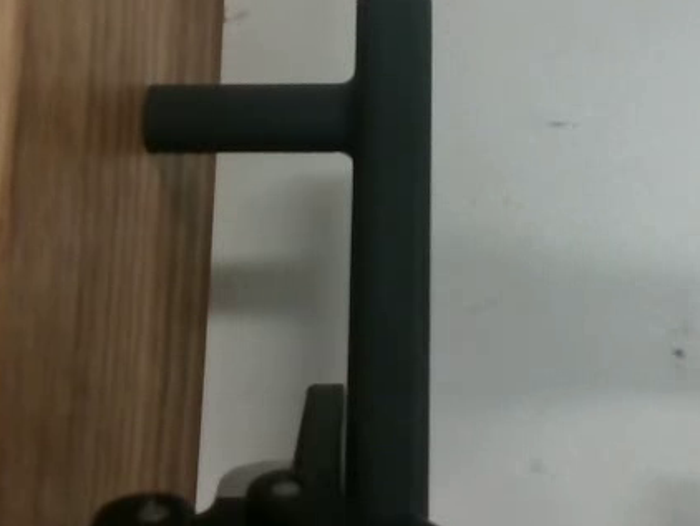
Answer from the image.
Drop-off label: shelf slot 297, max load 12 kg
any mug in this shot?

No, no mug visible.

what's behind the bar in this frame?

A pale, slightly marked surface with a brown wood-grain strip along the left.

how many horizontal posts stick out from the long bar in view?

One horizontal post is visible.

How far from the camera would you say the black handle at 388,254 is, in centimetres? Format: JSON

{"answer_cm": 16.0}

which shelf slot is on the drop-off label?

The label says shelf slot 297.

